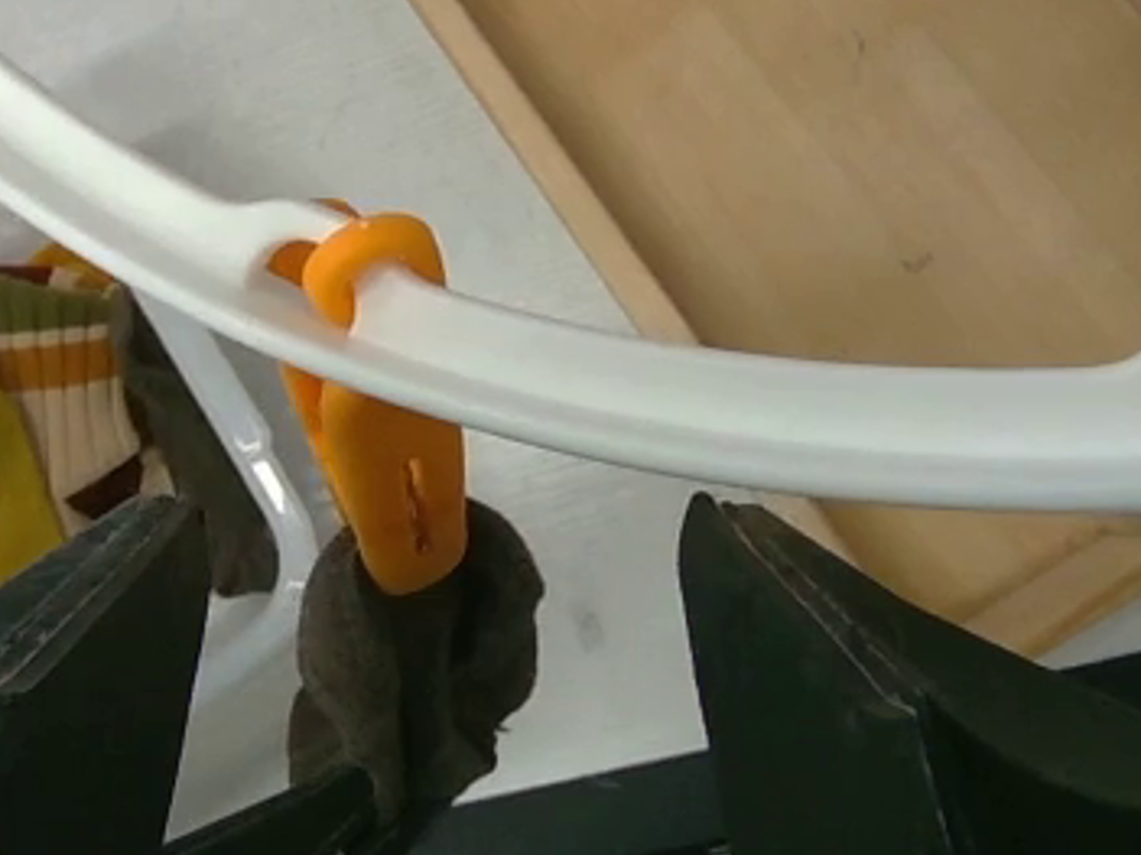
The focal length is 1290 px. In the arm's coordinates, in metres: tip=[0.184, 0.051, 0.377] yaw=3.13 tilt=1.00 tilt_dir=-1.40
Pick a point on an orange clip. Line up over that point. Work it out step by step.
Orange clip: pixel (391, 460)
Where the gripper would land: (699, 492)
Gap right in the picture ≈ -0.006 m
Gap up in the picture ≈ 0.006 m
Picture right, in the arm's axes = (cos(yaw), sin(yaw)) = (cos(3.13), sin(3.13)) = (-1.000, 0.012)
Picture up, in the arm's axes = (-sin(yaw), cos(yaw)) = (-0.012, -1.000)
Move = gap right * picture right + gap up * picture up = -0.006 * (-1.000, 0.012) + 0.006 * (-0.012, -1.000) = (0.006, -0.006) m
New position = tip + move = (0.184, 0.051) + (0.006, -0.006) = (0.190, 0.045) m
Distance to move = sqrt(0.006^2 + (-0.006)^2) = 0.008 m
Already lined up (within 0.02 m)? 0.008 < 0.02, so yes
